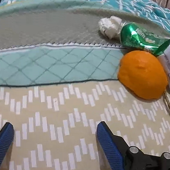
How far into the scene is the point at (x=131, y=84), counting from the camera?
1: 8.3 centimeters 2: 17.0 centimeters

2

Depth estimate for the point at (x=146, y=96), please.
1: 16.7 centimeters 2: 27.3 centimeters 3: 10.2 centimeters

1

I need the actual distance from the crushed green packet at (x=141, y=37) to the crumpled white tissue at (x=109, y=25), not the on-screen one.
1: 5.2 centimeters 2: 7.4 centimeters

2

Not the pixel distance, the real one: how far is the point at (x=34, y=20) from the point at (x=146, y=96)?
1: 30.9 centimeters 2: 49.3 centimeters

1

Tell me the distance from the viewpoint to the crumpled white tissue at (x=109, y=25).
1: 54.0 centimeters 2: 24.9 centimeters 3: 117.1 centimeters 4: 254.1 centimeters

2

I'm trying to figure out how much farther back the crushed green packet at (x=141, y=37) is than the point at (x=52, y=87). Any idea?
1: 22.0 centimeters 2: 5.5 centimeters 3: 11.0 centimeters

2

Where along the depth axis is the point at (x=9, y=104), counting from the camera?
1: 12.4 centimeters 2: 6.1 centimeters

1

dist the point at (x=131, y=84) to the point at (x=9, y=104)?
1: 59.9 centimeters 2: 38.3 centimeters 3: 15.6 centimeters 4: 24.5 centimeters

3

